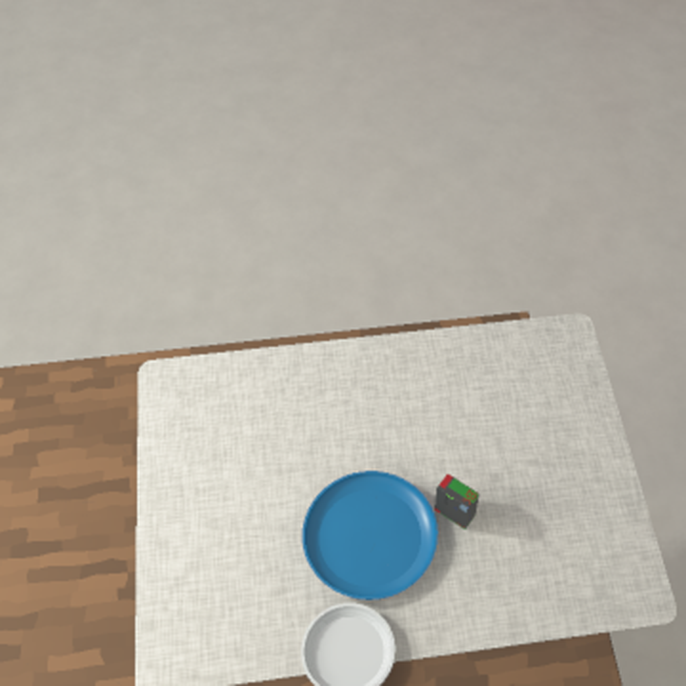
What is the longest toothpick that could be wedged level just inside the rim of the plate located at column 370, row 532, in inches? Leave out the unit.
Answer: 6
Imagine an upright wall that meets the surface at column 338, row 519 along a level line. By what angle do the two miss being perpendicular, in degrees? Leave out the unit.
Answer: 0
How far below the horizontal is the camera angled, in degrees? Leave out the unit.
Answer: 57
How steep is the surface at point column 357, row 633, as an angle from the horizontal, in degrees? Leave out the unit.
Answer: 0
